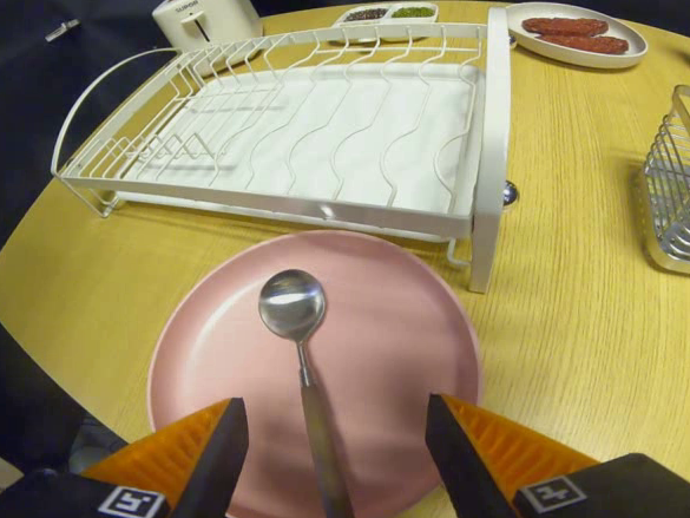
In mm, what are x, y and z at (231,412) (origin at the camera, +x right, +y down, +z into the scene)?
(-42, 67, 131)

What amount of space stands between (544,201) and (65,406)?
131.1 cm

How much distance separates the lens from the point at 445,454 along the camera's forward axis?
114mm

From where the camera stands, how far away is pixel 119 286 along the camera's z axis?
0.30 meters

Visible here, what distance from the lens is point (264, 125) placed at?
36.4 cm

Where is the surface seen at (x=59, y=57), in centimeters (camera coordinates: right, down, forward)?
(-68.8, -55.6, 61.2)

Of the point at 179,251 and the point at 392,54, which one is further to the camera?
the point at 392,54

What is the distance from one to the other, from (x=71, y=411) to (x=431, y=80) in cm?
132.7

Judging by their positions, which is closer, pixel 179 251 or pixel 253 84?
pixel 179 251

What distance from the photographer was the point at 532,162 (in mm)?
266

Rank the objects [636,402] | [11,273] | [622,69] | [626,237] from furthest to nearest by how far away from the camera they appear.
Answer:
[11,273]
[622,69]
[626,237]
[636,402]

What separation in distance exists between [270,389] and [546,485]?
17.4 centimetres

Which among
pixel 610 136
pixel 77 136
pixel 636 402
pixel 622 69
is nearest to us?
pixel 636 402

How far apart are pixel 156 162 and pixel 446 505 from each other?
0.44 m

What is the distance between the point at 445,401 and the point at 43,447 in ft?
4.51

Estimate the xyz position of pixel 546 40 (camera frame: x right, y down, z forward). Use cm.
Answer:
(23.9, -29.1, 33.8)

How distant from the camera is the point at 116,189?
28.8cm

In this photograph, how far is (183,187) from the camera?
24.4 cm

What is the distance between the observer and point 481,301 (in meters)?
0.22

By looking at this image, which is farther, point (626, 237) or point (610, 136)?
point (610, 136)

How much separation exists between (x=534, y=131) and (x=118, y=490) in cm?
35.9

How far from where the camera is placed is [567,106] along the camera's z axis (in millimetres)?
291

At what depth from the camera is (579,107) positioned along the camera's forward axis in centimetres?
28.6
